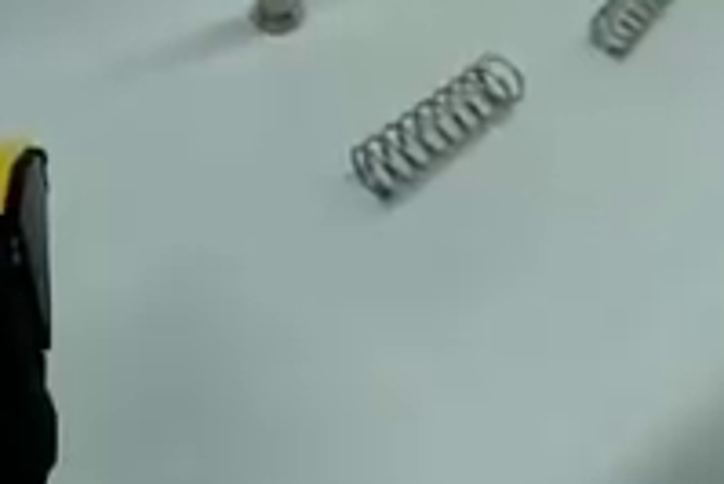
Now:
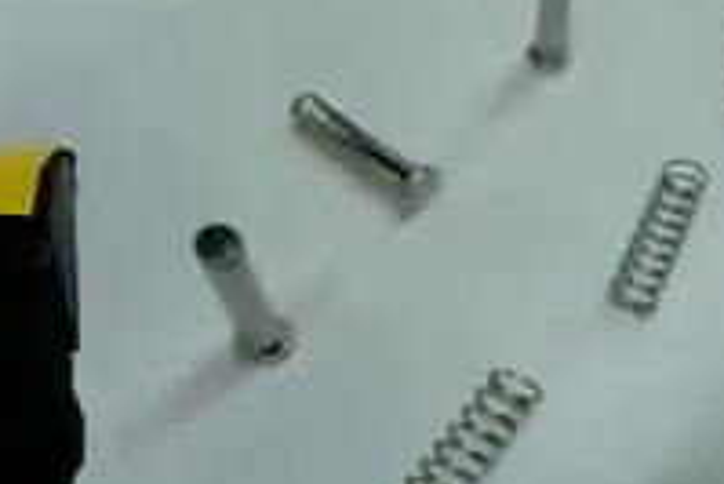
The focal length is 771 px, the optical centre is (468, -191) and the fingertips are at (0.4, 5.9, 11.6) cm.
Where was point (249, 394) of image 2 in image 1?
[255, 53]
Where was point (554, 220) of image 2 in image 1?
out of view
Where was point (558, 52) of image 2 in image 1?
out of view
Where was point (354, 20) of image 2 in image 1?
out of view
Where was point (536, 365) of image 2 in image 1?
[516, 74]
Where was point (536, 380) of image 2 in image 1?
[522, 73]
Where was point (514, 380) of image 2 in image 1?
[501, 67]
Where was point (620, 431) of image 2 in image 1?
[588, 148]
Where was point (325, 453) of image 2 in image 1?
[309, 112]
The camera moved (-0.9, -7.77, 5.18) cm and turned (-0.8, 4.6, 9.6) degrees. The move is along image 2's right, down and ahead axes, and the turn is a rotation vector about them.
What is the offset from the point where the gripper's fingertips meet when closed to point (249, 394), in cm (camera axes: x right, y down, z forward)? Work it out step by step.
Match in image 1: (255, 53)
Lens distortion: too large to triangulate
Depth ≈ 15.9 cm
Right of the camera ≈ -6.0 cm
Down from the camera ≈ 15.9 cm
Offset = (right, down, depth) − fingertips = (-6.0, 15.9, 15.9) − (0.4, 5.9, 11.6) = (-6.4, 10.0, 4.3) cm
Between the fingers? no
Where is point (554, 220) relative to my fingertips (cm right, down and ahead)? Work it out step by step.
Match in image 1: out of view, so can't triangulate
Depth ≈ 21.6 cm
Right of the camera ≈ 2.7 cm
Down from the camera ≈ 12.9 cm
Offset = (right, down, depth) − fingertips = (2.7, 12.9, 21.6) − (0.4, 5.9, 11.6) = (2.3, 7.0, 10.0) cm
Between the fingers? no
